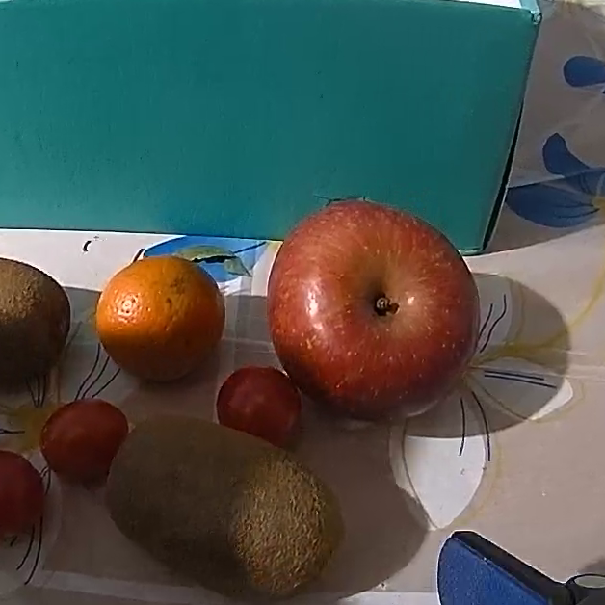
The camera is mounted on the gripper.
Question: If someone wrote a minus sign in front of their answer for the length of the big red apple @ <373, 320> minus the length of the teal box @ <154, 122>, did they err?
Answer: no

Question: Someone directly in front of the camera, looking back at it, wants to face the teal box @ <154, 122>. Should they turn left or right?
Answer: right

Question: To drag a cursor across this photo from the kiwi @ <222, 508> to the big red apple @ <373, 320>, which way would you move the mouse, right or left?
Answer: right

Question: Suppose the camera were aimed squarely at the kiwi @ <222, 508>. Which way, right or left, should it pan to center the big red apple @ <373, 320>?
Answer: right

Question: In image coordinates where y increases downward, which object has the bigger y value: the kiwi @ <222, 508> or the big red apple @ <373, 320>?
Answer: the kiwi

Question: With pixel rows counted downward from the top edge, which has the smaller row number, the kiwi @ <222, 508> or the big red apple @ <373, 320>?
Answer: the big red apple

